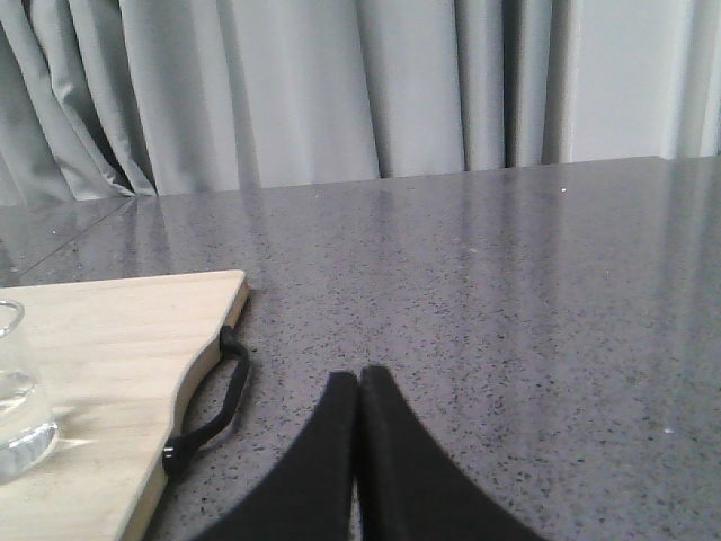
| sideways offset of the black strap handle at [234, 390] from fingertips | 6.4 cm left. |
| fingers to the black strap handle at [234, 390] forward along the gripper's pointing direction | 14.0 cm. |
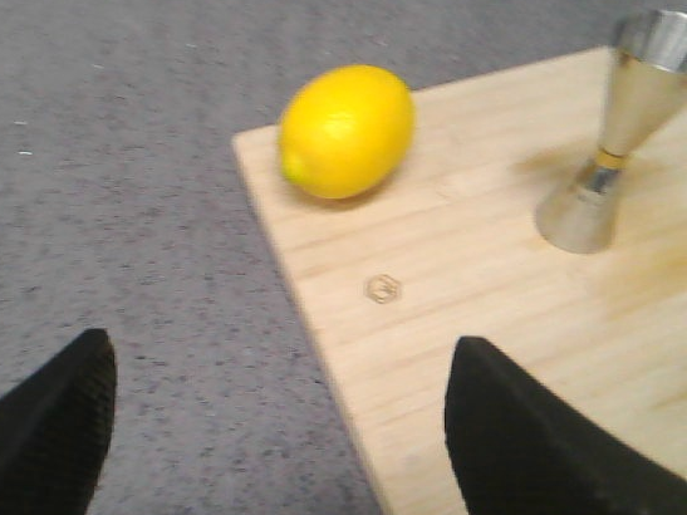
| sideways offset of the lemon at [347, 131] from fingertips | 3.3 cm right. |
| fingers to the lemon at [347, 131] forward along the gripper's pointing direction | 19.5 cm. |
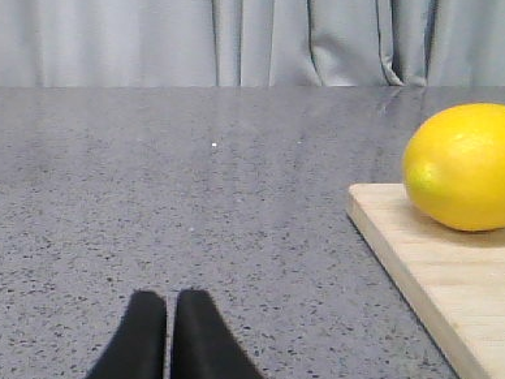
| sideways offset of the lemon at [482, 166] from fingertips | 14.8 cm right. |
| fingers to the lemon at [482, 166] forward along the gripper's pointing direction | 18.1 cm. |
